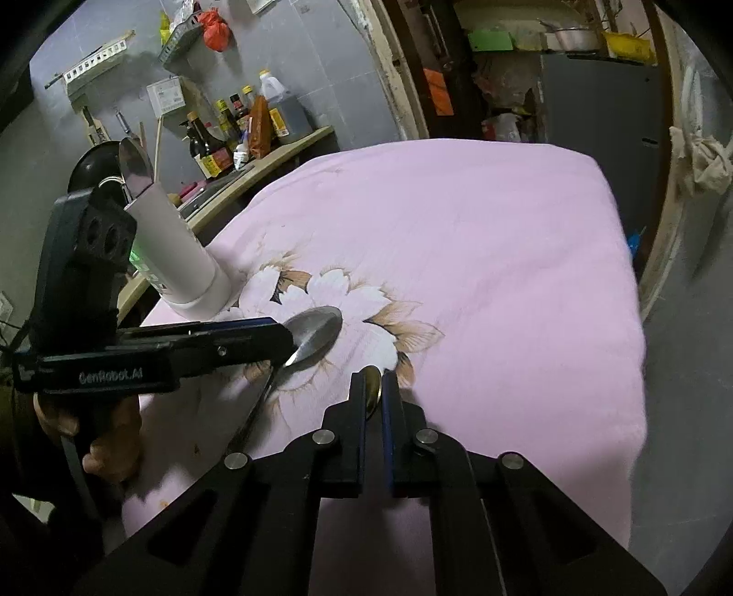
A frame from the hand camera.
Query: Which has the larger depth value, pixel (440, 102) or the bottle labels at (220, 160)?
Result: pixel (440, 102)
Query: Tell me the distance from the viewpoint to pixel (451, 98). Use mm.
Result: 1043 mm
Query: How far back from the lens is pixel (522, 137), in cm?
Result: 114.7 cm
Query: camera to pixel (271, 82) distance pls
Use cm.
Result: 55.5 cm
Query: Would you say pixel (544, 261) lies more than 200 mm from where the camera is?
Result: no
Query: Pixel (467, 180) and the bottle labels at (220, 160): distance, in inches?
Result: 32.5 in
